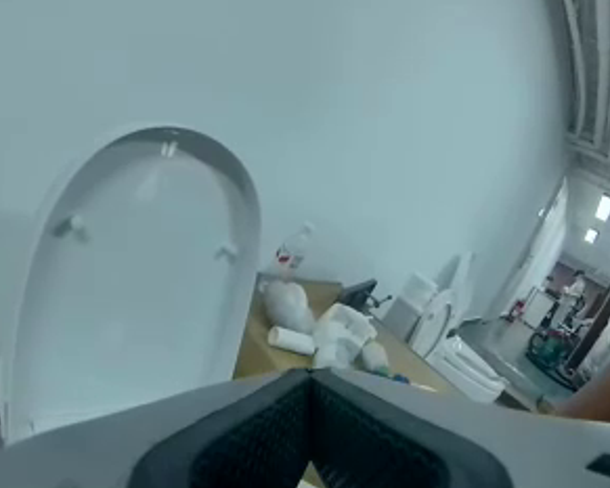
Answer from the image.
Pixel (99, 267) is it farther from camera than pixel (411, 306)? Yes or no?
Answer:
no
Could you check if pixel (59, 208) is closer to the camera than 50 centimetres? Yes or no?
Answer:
yes
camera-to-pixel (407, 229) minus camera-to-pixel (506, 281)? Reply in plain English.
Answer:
Roughly -180.2 centimetres.
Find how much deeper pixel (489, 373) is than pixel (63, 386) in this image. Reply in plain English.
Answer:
I'd say 121.6 centimetres.
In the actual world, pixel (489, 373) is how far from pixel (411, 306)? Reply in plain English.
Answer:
Around 94.4 centimetres.
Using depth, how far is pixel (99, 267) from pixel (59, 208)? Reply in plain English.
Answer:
I get 10.4 centimetres.
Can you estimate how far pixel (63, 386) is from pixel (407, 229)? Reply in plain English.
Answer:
About 115.4 centimetres, straight-line.
